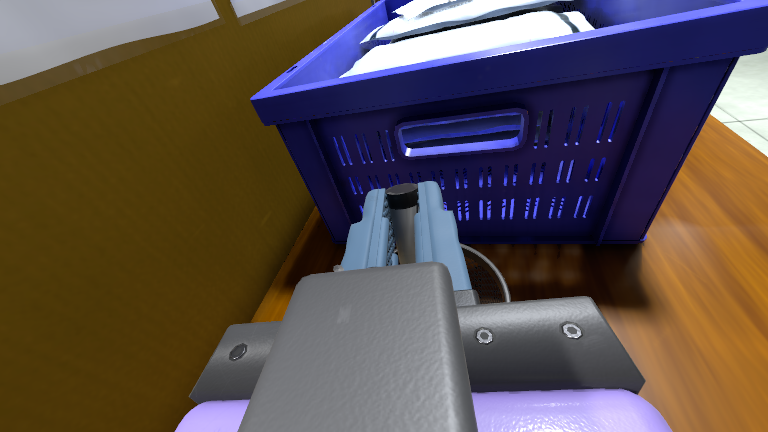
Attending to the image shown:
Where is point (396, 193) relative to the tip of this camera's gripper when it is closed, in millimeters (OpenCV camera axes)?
(-6, -6, -14)

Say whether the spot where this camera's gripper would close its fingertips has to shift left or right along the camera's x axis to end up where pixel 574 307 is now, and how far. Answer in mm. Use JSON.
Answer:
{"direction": "right", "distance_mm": 31}

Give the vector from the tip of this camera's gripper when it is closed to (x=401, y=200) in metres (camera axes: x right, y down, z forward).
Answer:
(-0.003, -0.003, -0.015)

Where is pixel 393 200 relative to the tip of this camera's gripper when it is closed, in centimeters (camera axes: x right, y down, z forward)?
(-0.7, -0.3, -1.3)

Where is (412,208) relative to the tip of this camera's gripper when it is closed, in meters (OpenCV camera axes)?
(0.002, 0.001, -0.013)

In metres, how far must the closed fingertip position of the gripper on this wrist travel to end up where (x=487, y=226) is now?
0.156

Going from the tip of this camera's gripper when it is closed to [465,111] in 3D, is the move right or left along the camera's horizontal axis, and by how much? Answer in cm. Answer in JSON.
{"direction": "right", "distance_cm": 4.6}

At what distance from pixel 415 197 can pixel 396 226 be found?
0.061ft

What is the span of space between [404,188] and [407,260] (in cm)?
3.9

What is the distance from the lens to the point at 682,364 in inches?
7.36

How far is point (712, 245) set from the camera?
24.0 centimetres

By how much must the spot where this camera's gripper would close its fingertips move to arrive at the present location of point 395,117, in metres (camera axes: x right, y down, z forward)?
(-0.003, -0.071, 0.063)

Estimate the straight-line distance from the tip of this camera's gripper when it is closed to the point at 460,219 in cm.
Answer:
14.4

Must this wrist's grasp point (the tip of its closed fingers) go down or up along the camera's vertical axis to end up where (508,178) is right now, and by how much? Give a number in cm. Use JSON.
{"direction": "up", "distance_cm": 2.6}

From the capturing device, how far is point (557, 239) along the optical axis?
0.272 meters

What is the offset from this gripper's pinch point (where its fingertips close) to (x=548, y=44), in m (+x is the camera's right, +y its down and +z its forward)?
(0.080, -0.091, 0.003)

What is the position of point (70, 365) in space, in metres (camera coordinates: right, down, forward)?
(-0.175, 0.083, 0.160)

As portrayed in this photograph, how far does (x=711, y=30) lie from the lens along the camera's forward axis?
0.469 ft

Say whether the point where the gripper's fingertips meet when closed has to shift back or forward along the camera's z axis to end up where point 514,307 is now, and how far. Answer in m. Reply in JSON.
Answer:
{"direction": "back", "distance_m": 0.090}
